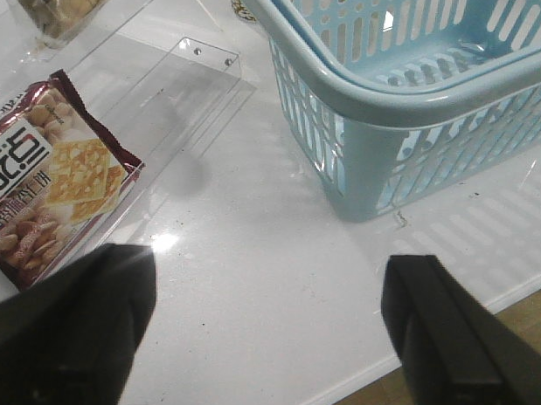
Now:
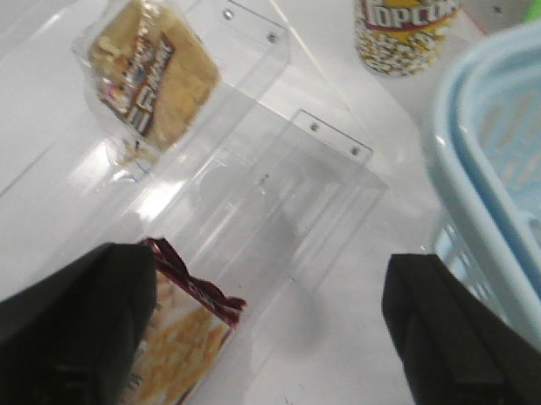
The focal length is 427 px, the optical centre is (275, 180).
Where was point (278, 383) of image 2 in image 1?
[171, 216]
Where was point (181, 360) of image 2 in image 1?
[85, 183]
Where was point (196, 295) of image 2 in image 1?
[94, 130]
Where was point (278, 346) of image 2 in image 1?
[171, 194]
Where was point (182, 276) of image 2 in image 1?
[79, 108]
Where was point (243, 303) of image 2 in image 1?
[141, 163]
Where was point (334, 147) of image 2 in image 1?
[215, 68]
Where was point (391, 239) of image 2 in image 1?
[259, 118]
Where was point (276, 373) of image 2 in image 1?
[169, 210]
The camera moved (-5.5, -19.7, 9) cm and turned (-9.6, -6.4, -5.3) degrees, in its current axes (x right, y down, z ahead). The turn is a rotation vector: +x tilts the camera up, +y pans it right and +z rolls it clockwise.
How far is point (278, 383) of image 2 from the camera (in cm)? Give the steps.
In image 1: (171, 216)
Lens distortion: small
With the camera's turn undone = (171, 216) rotated by (9.6, 6.4, 5.3) degrees = (221, 137)
Shift in y = 137 - 383 = -246 px
Pixels from centre = 137 - 180 = -43 px
Depth = (focal length × move down - pixels from centre × move ahead) / shift = (427 × (-19.7) - (-43) × 9) / (-246) = (-8411.9 - (-387)) / (-246) = -8024.9 / (-246) = 32.6 cm
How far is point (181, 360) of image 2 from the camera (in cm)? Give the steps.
In image 1: (85, 183)
Lens distortion: small
With the camera's turn undone = (85, 183) rotated by (9.6, 6.4, 5.3) degrees = (141, 97)
Shift in y = 97 - 360 = -263 px
Pixels from centre = 97 - 180 = -83 px
Depth = (focal length × move down - pixels from centre × move ahead) / shift = (427 × (-19.7) - (-83) × 9) / (-263) = (-8411.9 - (-747)) / (-263) = -7664.9 / (-263) = 29.1 cm
